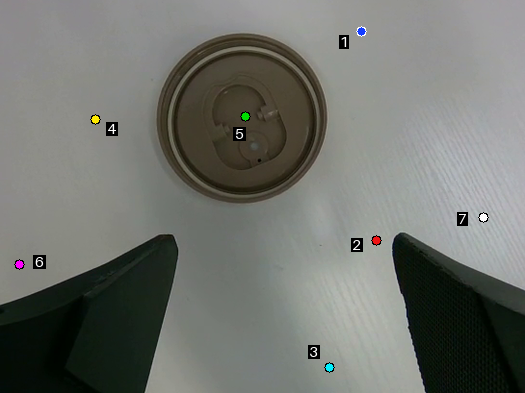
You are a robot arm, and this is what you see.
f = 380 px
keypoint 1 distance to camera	0.262 meters
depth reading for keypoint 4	0.274 meters
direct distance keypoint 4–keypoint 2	0.219 meters
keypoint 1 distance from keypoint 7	0.158 meters
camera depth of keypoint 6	0.278 meters
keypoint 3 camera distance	0.264 meters
